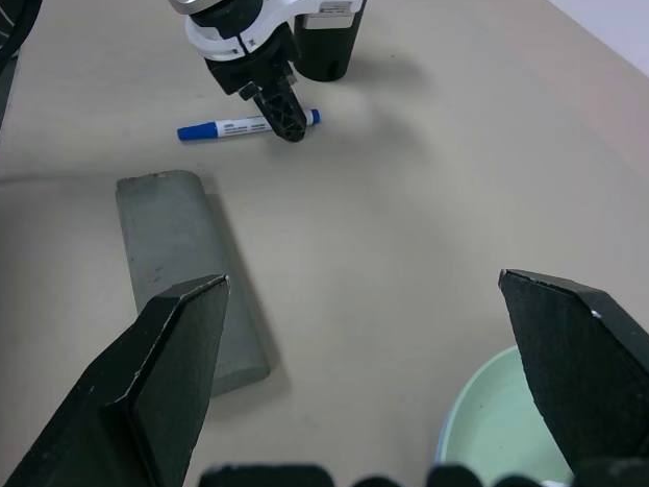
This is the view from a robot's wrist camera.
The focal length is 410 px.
Input: Is the spot at [264, 21] less than 0.5 metres from the camera?
(1) No (2) Yes
Output: 2
Input: how far away is the spot at [158, 283] from the spot at [249, 336]
(1) 0.060 metres (2) 0.112 metres (3) 0.032 metres (4) 0.017 metres
Output: 1
Input: Which is at a greater distance from the camera, the spot at [151, 423] or the spot at [63, 372]?
(1) the spot at [151, 423] (2) the spot at [63, 372]
Output: 2
Input: In terms of depth, which comes first from the camera: the spot at [249, 336] or the spot at [83, 140]?
(1) the spot at [83, 140] (2) the spot at [249, 336]
Output: 2
Input: distance from camera to the spot at [296, 398]?
(1) 0.472 metres (2) 2.110 metres (3) 0.998 metres (4) 0.224 metres
Output: 4
Input: Depth to the spot at [158, 283], please.
(1) 0.226 metres (2) 0.441 metres
Output: 1
